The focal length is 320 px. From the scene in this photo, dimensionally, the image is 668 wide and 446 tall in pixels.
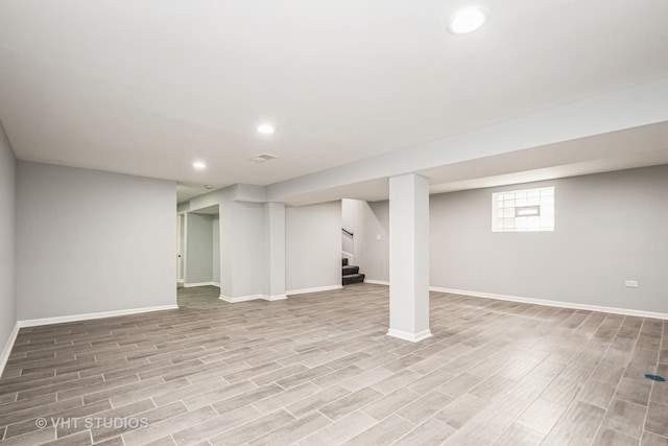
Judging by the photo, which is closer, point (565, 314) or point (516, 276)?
point (565, 314)

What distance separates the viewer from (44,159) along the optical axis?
15.9 feet

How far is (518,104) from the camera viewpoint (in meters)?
2.88

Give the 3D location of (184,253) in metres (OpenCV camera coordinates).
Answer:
(-4.54, 0.92, 9.69)

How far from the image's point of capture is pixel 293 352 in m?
3.78

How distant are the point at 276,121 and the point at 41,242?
4.64m

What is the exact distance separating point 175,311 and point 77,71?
4.82 meters

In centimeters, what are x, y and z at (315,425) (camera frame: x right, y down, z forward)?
(-13, 145, 229)

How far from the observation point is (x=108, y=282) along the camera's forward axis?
5.63 m

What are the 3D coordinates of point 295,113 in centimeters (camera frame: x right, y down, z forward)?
(-37, -106, 308)

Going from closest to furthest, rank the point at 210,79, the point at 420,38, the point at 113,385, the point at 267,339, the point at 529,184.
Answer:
1. the point at 420,38
2. the point at 210,79
3. the point at 113,385
4. the point at 267,339
5. the point at 529,184

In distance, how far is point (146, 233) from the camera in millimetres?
6090

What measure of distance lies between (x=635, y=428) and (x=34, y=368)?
5.38 metres

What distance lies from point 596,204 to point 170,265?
810 cm

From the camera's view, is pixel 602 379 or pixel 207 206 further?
pixel 207 206

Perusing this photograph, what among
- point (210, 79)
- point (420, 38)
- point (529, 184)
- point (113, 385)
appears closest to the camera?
point (420, 38)

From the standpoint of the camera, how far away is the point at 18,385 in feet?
9.67

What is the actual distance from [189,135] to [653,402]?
5.06 metres

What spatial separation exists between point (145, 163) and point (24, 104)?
221cm

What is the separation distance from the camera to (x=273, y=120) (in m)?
3.27

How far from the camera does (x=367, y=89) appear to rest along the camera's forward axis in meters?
2.61

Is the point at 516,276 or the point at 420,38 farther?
the point at 516,276

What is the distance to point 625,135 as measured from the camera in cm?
271
